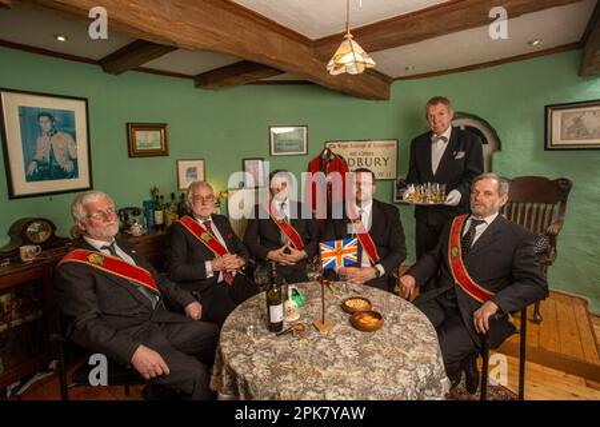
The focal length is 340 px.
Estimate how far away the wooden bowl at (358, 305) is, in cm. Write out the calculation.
Edge pixels: (340, 307), (370, 301)
Actual size ≈ 14.9 cm
Apparent size = √((370 - 340)² + (307 - 301)²) = 31 px
Depth = focal length · actual size / apparent size = 340 · 14.9 / 31 = 163.4 cm
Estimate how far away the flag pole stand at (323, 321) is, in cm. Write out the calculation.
Edge pixels: (320, 277), (326, 333)
Actual size ≈ 24.3 cm
Apparent size = √((326 - 320)² + (333 - 277)²) = 56 px
Depth = focal length · actual size / apparent size = 340 · 24.3 / 56 = 147.5 cm
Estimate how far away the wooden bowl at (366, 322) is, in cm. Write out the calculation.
Edge pixels: (349, 321), (384, 321)
Actual size ≈ 15.0 cm
Apparent size = 384 - 349 = 35 px
Depth = focal length · actual size / apparent size = 340 · 15.0 / 35 = 145.7 cm
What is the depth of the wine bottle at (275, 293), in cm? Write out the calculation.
Edge pixels: (272, 262), (276, 333)
Actual size ≈ 29.6 cm
Apparent size = √((276 - 272)² + (333 - 262)²) = 71 px
Depth = focal length · actual size / apparent size = 340 · 29.6 / 71 = 141.7 cm
